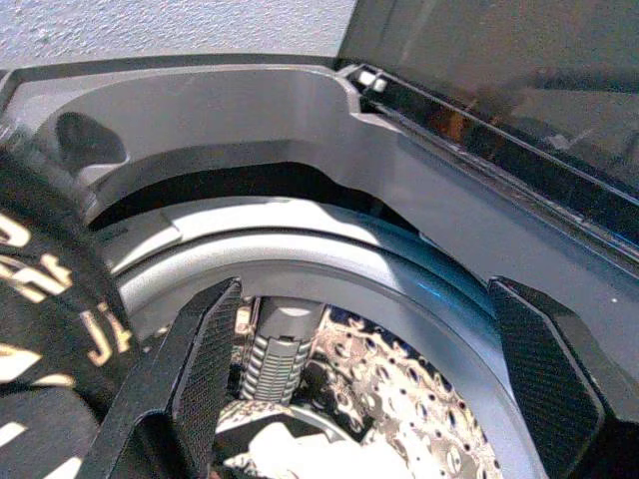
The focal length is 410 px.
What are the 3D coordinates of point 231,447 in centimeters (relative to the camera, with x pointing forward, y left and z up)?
(51.6, 11.3, -27.8)

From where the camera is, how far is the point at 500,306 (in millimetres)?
104

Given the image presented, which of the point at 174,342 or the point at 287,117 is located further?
the point at 287,117

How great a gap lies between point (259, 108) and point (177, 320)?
0.285 meters

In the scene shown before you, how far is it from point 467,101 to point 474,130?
0.081 feet

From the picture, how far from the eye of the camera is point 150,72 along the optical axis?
291 millimetres

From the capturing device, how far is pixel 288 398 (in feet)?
1.848

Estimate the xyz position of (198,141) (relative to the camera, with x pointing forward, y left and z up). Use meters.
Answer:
(0.321, 0.096, 0.071)

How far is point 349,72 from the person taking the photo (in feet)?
1.208

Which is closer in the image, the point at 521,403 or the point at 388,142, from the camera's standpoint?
the point at 521,403

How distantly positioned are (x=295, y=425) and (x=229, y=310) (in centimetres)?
52.0

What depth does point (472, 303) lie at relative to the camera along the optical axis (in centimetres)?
35.9

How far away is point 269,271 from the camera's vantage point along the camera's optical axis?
1.332 feet

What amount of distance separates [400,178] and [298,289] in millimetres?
170

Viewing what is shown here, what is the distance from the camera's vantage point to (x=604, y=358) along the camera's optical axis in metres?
0.074

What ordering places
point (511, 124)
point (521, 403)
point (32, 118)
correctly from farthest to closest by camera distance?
point (511, 124), point (32, 118), point (521, 403)

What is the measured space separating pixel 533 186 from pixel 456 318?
0.484 feet

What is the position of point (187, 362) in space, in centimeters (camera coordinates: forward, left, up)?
(7.6, 2.5, -2.5)

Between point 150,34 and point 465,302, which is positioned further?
point 465,302

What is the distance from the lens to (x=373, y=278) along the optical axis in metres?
0.411

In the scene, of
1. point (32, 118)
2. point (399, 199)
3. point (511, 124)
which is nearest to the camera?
point (32, 118)

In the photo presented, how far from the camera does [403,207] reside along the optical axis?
1.134 ft

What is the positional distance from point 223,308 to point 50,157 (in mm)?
201
